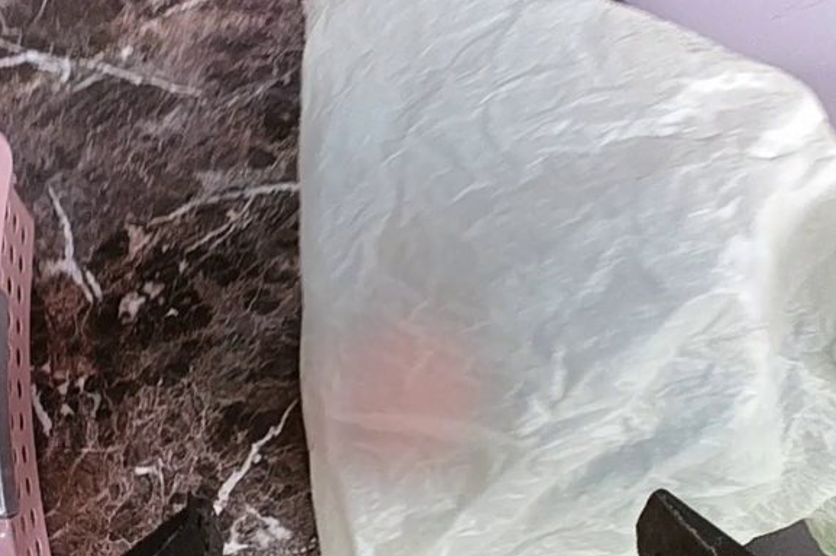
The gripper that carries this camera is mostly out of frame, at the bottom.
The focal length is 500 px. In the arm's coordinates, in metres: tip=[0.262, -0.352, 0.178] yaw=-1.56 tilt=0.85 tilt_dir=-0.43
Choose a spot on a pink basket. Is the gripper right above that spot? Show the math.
Pink basket: pixel (3, 427)
Where the gripper would land: (347, 495)
Offset right in the picture ≈ -0.120 m
Offset up in the picture ≈ 0.009 m
Picture right, in the arm's axes = (cos(yaw), sin(yaw)) = (cos(-1.56), sin(-1.56)) = (0.011, -1.000)
Picture up, in the arm's axes = (-sin(yaw), cos(yaw)) = (1.000, 0.011)
Move = offset right * picture right + offset up * picture up = -0.120 * (0.011, -1.000) + 0.009 * (1.000, 0.011) = (0.008, 0.120) m
Goal = tip + move = (0.262, -0.352) + (0.008, 0.120) = (0.270, -0.232) m
Length of the move = sqrt(0.008^2 + 0.120^2) = 0.120 m
Lined up (within 0.02 m)? 0.120 >= 0.02, so no
